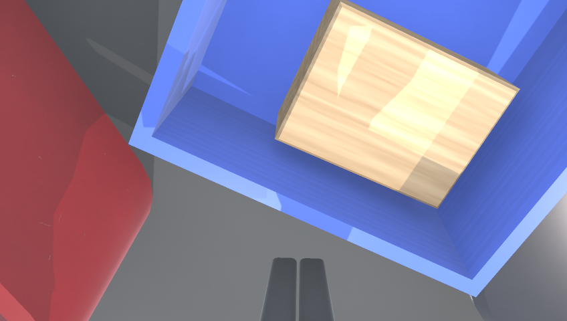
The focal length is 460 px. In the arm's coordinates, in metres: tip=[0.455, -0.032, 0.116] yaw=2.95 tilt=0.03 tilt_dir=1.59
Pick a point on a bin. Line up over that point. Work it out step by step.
Bin: pixel (255, 70)
Going straight down, the gripper lands at: (298, 194)
Error right in the picture ≈ -0.016 m
Error up in the picture ≈ 0.052 m
Picture right, in the arm's axes = (cos(yaw), sin(yaw)) = (cos(2.95), sin(2.95)) = (-0.982, 0.190)
Picture up, in the arm's axes = (-sin(yaw), cos(yaw)) = (-0.190, -0.982)
Move = error right · picture right + error up · picture up = -0.016 · (-0.982, 0.190) + 0.052 · (-0.190, -0.982) = (0.006, -0.054) m
New position = tip + move = (0.455, -0.032) + (0.006, -0.054) = (0.461, -0.086) m
Distance to move = √(0.006² + (-0.054)²) = 0.054 m
Lined up already (within 0.02 m)? 0.054 ≥ 0.02, so no
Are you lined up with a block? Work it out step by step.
Block: pixel (390, 103)
Going straight down, the gripper lands at: (298, 194)
Error right in the picture ≈ 0.027 m
Error up in the picture ≈ 0.049 m
Picture right, in the arm's axes = (cos(yaw), sin(yaw)) = (cos(2.95), sin(2.95)) = (-0.982, 0.190)
Picture up, in the arm's axes = (-sin(yaw), cos(yaw)) = (-0.190, -0.982)
Move = error right · picture right + error up · picture up = 0.027 · (-0.982, 0.190) + 0.049 · (-0.190, -0.982) = (-0.036, -0.043) m
New position = tip + move = (0.455, -0.032) + (-0.036, -0.043) = (0.419, -0.075) m
Distance to move = √((-0.036)² + (-0.043)²) = 0.056 m
Lined up (within 0.02 m)? 0.056 ≥ 0.02, so no
